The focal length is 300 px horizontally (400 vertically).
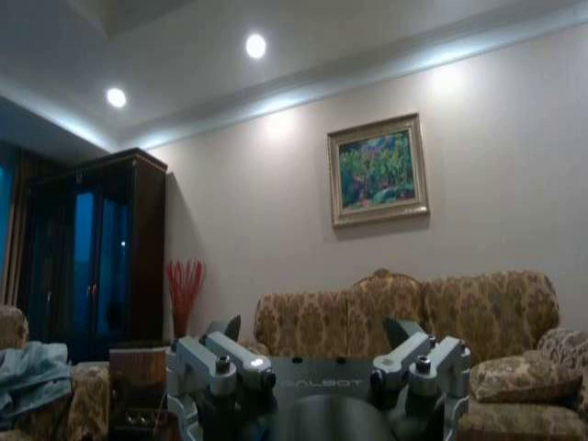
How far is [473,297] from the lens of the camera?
77.67 inches

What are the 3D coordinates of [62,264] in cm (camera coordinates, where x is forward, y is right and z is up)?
(312.1, -247.0, -30.5)

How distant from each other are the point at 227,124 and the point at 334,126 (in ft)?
3.88

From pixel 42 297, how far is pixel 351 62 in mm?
3645

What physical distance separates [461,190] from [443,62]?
2.876 feet

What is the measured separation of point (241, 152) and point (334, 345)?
5.748 feet

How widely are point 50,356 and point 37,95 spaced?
234.7 centimetres

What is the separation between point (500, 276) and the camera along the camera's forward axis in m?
1.99

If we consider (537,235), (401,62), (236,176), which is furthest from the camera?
(236,176)

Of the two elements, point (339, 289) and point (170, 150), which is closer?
point (339, 289)

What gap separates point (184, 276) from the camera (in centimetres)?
296.5

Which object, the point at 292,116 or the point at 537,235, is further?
the point at 292,116

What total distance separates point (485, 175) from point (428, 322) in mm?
1039

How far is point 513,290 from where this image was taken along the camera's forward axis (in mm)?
1909

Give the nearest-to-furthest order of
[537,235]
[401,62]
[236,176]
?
[537,235] → [401,62] → [236,176]

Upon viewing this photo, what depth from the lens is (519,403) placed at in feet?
4.55

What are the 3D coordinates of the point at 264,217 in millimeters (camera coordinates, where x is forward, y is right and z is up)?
(2911, -314, 61)

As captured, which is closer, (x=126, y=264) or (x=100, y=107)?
(x=126, y=264)

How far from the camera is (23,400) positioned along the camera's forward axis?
1322 millimetres

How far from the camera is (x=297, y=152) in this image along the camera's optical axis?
114.09 inches

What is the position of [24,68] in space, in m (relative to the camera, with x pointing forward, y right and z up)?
(2.728, -2.495, 1.080)

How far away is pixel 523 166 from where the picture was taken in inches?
89.56

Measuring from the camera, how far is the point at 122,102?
10.444 feet
